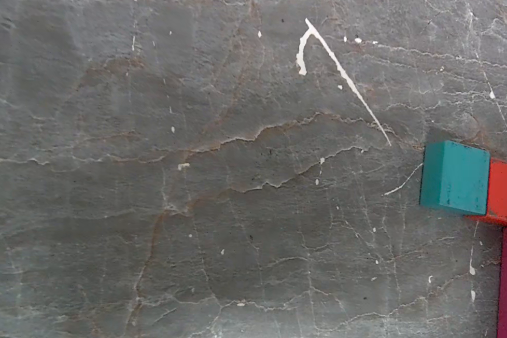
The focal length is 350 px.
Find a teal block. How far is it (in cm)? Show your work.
Pixel: (457, 166)
Opposite edges: (452, 210), (458, 143)
Apparent size = √((458 − 452)² + (210 − 143)²) = 67 px
True size ≈ 3.1 cm
Depth = focal length × true size ÷ apparent size = 350 × 3.1 ÷ 67 = 16.2 cm
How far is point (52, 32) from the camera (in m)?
0.130
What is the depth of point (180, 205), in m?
0.142
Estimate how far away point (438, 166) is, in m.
0.170
